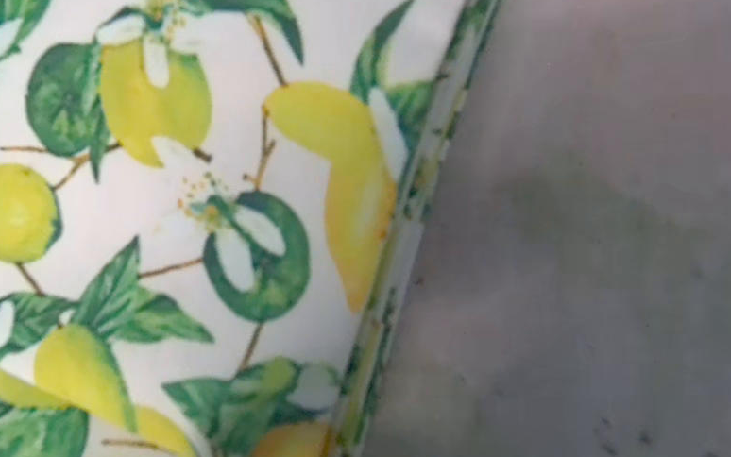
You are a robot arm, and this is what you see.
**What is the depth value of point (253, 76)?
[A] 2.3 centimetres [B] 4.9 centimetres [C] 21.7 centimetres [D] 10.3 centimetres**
D

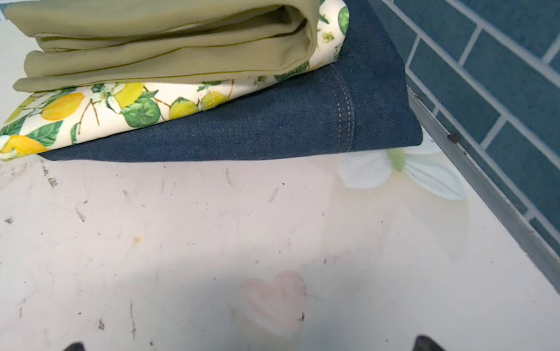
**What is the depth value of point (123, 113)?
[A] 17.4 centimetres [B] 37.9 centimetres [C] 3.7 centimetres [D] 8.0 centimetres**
A

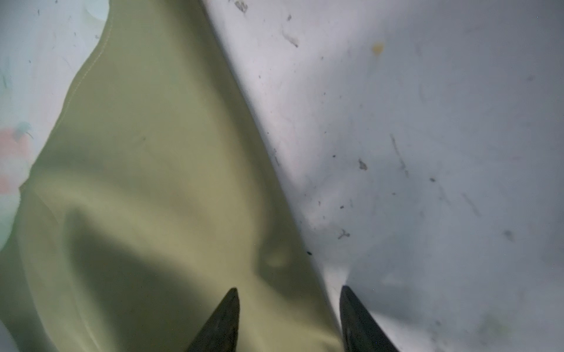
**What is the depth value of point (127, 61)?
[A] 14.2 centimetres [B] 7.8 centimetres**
A

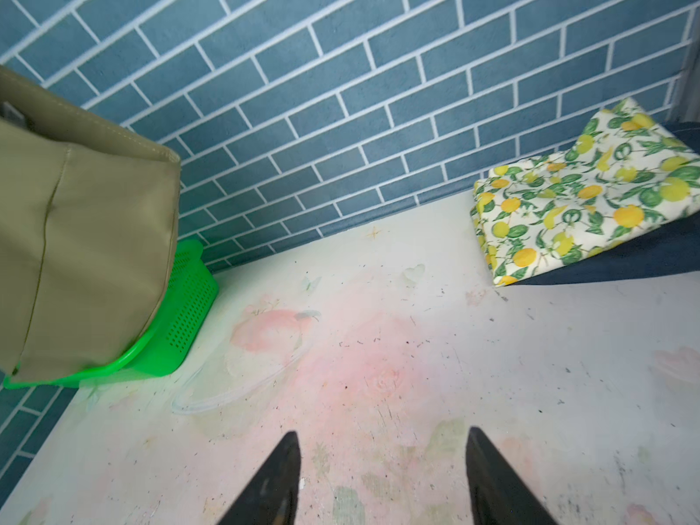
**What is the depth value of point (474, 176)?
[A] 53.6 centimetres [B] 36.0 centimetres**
A

